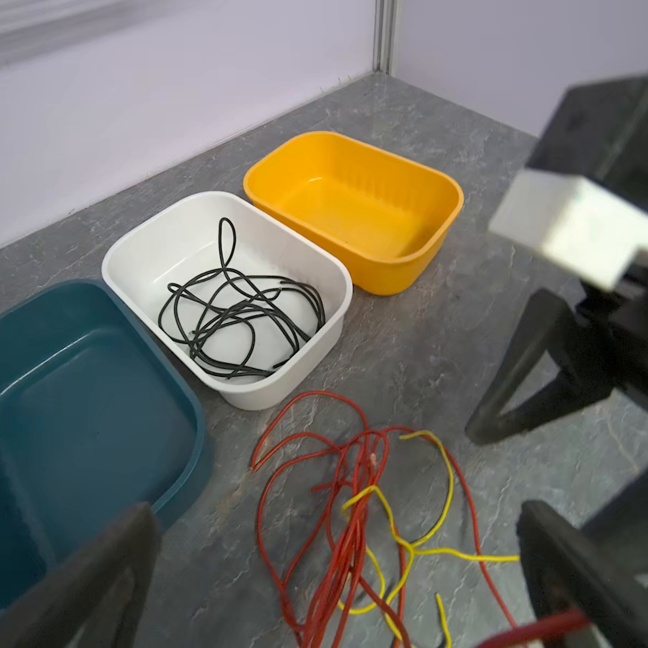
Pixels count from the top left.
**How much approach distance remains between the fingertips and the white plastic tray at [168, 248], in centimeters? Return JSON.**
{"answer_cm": 36.0}

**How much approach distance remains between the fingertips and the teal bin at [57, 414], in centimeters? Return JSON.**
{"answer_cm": 21.1}

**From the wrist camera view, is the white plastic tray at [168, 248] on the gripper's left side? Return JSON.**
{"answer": true}

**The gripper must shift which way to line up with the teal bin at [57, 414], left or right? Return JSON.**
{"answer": "left"}

